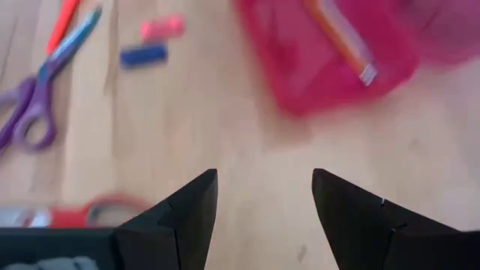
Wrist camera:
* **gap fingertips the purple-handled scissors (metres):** 0.263
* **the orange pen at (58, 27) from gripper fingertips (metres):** 0.311
